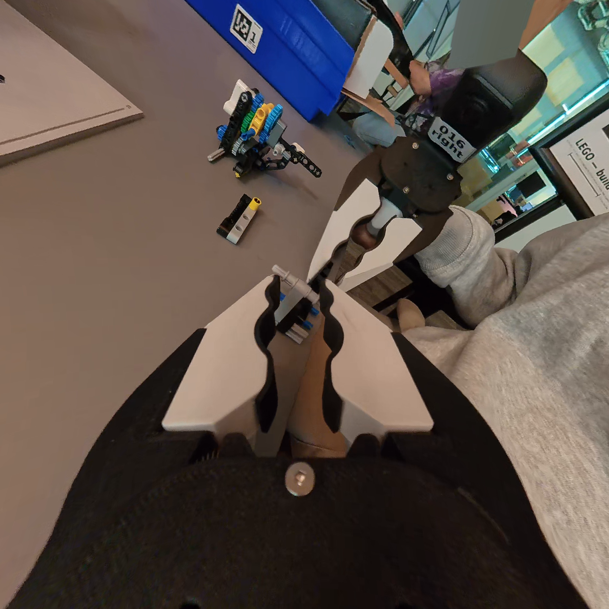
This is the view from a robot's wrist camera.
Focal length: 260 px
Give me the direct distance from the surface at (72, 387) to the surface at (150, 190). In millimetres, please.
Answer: My estimate is 129 mm.
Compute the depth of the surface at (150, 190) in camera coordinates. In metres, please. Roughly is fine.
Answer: About 0.17 m.
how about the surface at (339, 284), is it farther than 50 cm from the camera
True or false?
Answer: false
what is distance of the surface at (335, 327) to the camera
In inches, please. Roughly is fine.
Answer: 4 in.
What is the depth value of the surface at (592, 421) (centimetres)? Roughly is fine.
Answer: Somewhere near 16 cm.
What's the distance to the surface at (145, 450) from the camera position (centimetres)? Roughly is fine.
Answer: Roughly 6 cm from the viewpoint.
